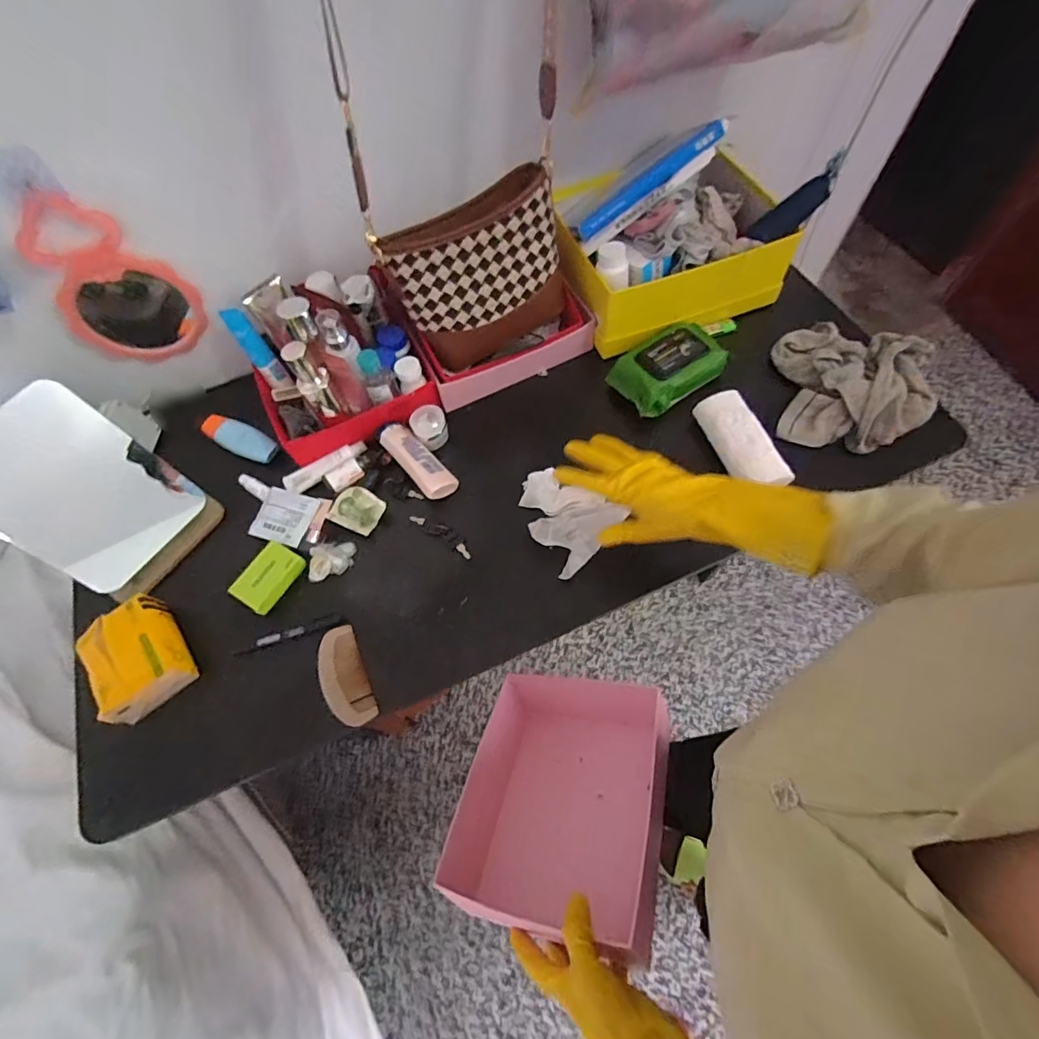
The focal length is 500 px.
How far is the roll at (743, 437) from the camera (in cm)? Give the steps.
Endpoints: (717, 392), (775, 484)
Physical size: about 14.5 cm
Size in the image = sqrt((775 - 717)^2 + (484 - 392)^2) = 109 px
Distance = focal length * physical size / size in the image = 500 * 14.5 / 109 = 66.5 cm
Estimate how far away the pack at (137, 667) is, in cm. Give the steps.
Endpoints: (89, 689), (182, 634)
Physical size: about 12.6 cm
Size in the image = sqrt((182 - 89)^2 + (689 - 634)^2) = 108 px
Distance = focal length * physical size / size in the image = 500 * 12.6 / 108 = 58.3 cm
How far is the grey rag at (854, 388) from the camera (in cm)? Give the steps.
Endpoints: (770, 351), (933, 351)
Physical size: about 22.7 cm
Size in the image = 933 - 770 = 163 px
Distance = focal length * physical size / size in the image = 500 * 22.7 / 163 = 69.6 cm
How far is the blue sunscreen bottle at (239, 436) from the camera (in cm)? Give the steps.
Endpoints: (202, 422), (276, 457)
Physical size: about 12.1 cm
Size in the image = sqrt((276 - 202)^2 + (457 - 422)^2) = 82 px
Distance = focal length * physical size / size in the image = 500 * 12.1 / 82 = 73.8 cm
